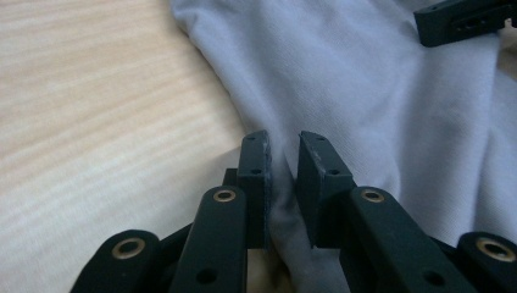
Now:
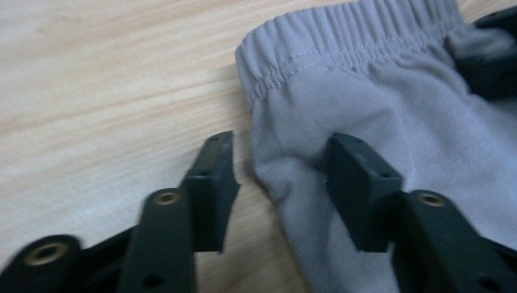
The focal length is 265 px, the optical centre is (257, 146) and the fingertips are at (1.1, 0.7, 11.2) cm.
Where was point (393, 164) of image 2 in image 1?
[273, 5]
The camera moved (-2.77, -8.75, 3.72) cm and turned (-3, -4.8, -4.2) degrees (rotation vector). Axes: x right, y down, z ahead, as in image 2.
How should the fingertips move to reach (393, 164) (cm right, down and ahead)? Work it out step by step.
Same point in image 1: (273, 5)
Lens distortion: small
Corrected for the turn = (273, 5) rotated by (3, 4.8, 4.2) degrees = (308, -12)
Disparity in y = -12 - 164 = -176 px
Pixels from centre = -12 - 146 = -158 px
Depth = (focal length · move down - pixels from centre · move ahead) / disparity = (265 · (-8.75) - (-158) · 3.72) / (-176) = (-2318.75 - (-587.76)) / (-176) = -1730.99 / (-176) = 9.8 cm
Right of the camera = (x - centre x) · depth / focal length = (393 - 257) · 9.8 / 265 = 5.0 cm
Down from the camera = (y - centre y) · depth / focal length = (164 - 146) · 9.8 / 265 = 0.7 cm
Offset = (right, down, depth) - fingertips = (5.0, 0.7, 9.8) - (1.1, 0.7, 11.2) = (3.9, 0.0, -1.4) cm
Would closing now pinch that exact spot? maybe
